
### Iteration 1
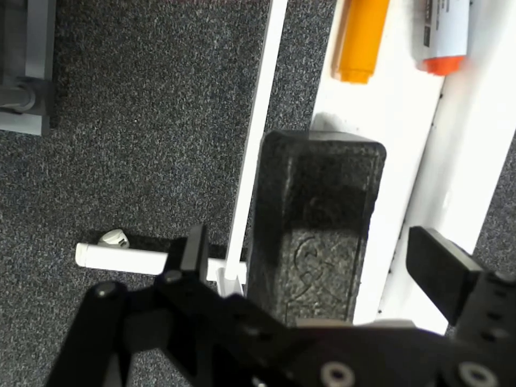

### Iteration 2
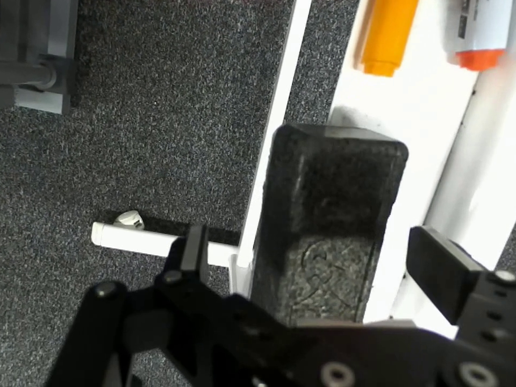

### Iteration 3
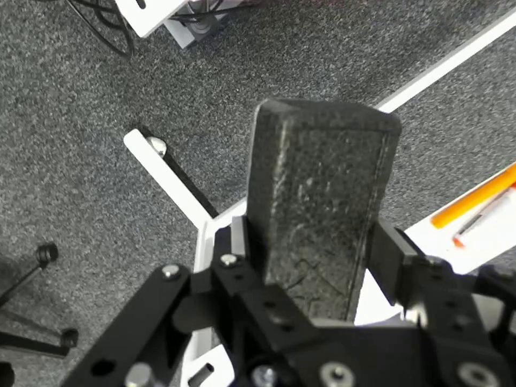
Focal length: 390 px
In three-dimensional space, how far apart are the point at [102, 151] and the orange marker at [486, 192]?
104.9 cm.
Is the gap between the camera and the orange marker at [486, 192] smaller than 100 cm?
Yes.
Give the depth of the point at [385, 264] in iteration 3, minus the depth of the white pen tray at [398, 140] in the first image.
-6.2 cm.
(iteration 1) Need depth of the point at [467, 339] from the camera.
8.9 cm.
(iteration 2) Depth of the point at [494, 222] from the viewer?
19.1 cm.
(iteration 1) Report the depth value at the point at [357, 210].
17.5 cm.
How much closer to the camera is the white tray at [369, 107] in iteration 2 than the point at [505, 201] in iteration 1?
88.7 cm.
